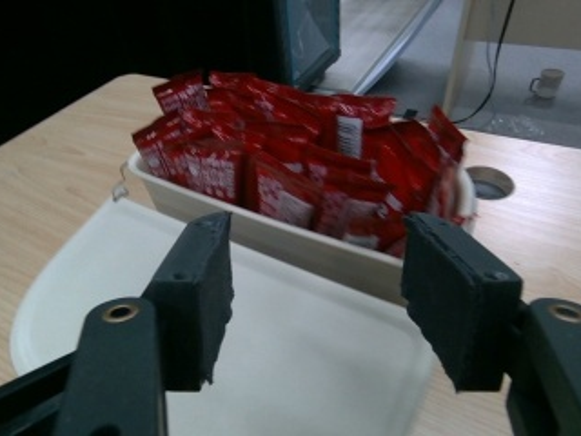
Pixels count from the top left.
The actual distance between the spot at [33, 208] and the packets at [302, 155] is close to 14 inches.
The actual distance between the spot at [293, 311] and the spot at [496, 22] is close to 59 inches.
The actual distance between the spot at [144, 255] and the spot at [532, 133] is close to 66 inches.
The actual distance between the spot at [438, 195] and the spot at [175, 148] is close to 4 inches.
